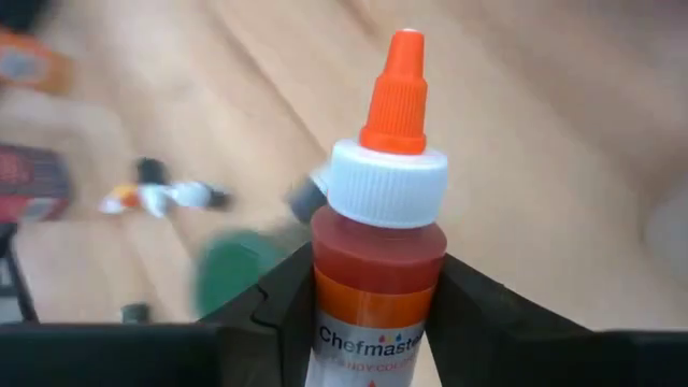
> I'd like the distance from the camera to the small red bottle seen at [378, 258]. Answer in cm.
7.2 centimetres.
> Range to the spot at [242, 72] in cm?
27.5 centimetres.
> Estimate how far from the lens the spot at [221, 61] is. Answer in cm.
28.4 centimetres.
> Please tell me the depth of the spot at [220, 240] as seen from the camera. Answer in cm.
13.4 centimetres.
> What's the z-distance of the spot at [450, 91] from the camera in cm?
21.2 centimetres.
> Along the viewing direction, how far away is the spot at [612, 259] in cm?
17.3 centimetres.
